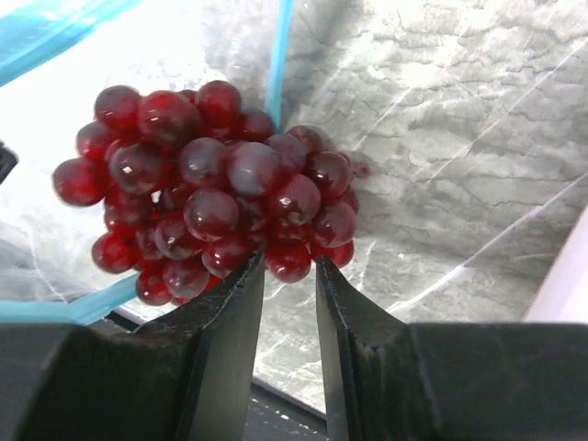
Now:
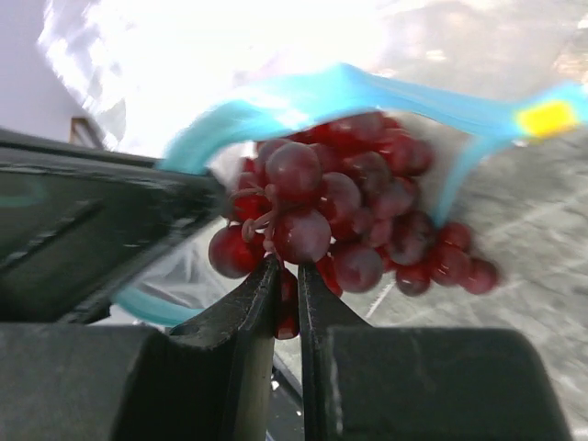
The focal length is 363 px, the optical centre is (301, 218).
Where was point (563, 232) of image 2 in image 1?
[381, 67]
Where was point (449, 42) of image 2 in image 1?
out of view
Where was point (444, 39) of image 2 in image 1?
out of view
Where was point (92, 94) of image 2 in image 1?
out of view
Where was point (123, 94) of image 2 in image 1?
out of view
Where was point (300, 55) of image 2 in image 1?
out of view
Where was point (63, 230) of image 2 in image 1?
out of view
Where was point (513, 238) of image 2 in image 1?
[337, 94]
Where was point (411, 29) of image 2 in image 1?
out of view
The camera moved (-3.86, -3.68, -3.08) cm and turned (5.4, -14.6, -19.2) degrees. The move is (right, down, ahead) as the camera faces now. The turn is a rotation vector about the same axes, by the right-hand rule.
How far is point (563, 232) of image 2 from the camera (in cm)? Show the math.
Same point in image 1: (381, 67)
Lens distortion: small
With the camera's turn undone = (381, 67) rotated by (-5.4, 14.6, 19.2) degrees = (525, 144)
Disparity in y = 144 − 232 = -88 px
Pixels from centre = 144 − 218 = -74 px
Depth = (focal length × move down − pixels from centre × move ahead) ÷ disparity = (363 × (-3.68) − (-74) × (-3.08)) ÷ (-88) = (-1335.84 − 227.92) ÷ (-88) = -1563.76 ÷ (-88) = 17.8 cm
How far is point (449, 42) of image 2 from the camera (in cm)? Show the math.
Same point in image 1: out of view, so can't triangulate
Estimated depth ≈ 19.3 cm
